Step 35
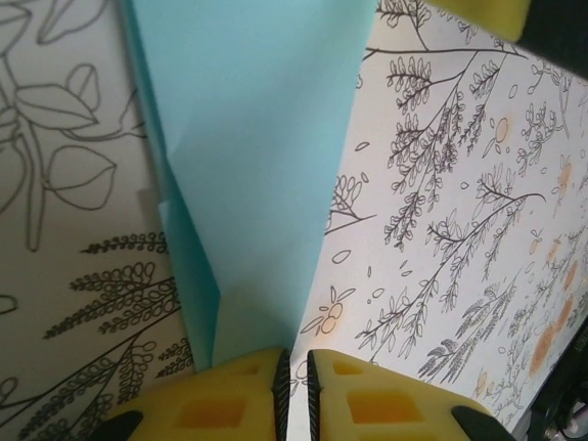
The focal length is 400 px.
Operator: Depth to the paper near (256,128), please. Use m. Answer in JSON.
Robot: {"answer_m": 0.073}
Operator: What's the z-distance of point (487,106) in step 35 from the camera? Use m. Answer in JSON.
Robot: {"answer_m": 0.131}
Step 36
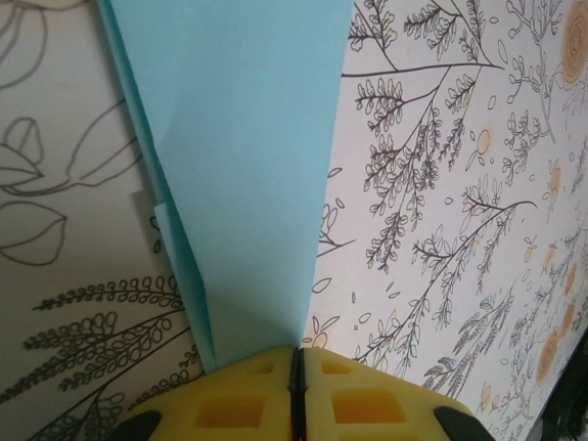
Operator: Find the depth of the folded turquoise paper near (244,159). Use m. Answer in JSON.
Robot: {"answer_m": 0.072}
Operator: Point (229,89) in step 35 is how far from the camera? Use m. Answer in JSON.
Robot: {"answer_m": 0.067}
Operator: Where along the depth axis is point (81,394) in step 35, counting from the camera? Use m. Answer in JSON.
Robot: {"answer_m": 0.064}
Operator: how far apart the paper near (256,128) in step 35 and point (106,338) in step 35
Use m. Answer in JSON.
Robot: {"answer_m": 0.044}
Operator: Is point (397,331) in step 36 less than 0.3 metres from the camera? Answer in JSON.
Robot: {"answer": true}
